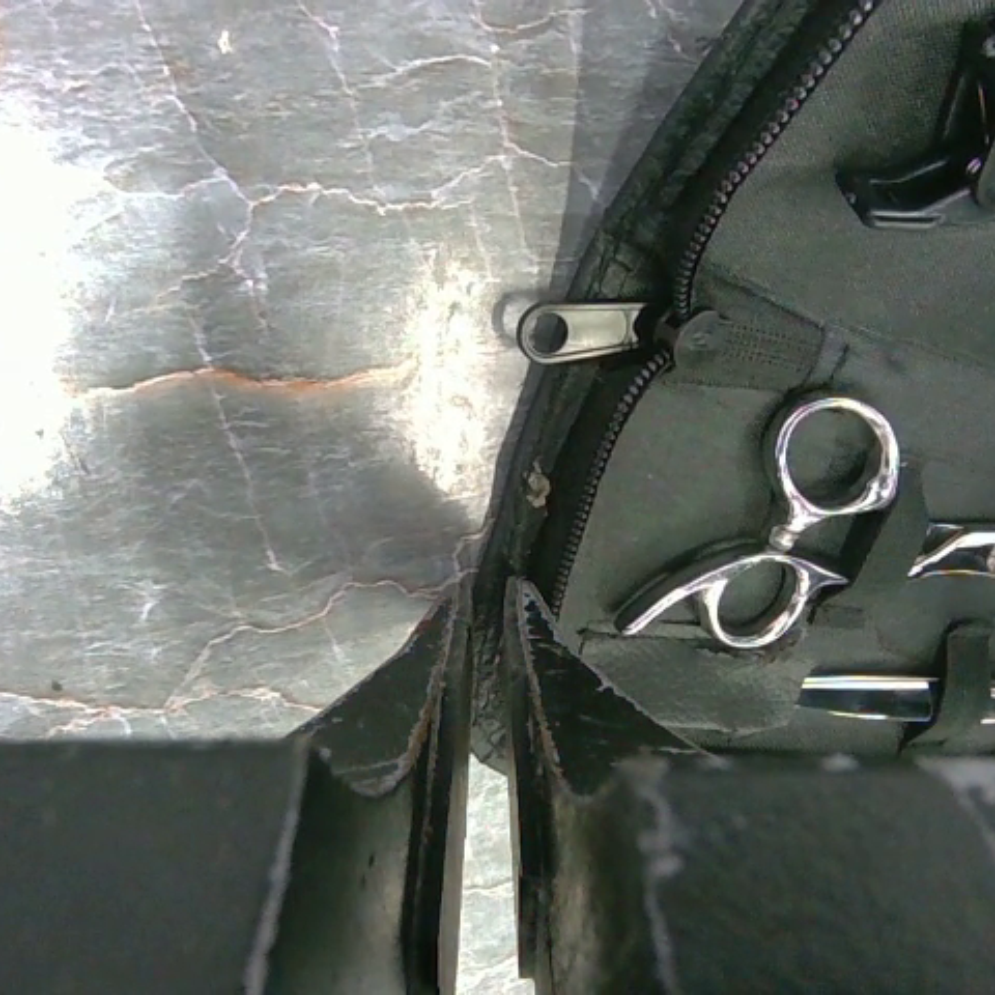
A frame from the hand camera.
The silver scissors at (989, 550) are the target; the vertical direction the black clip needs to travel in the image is down.
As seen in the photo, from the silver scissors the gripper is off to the left.
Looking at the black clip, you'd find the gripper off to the left in this shot.
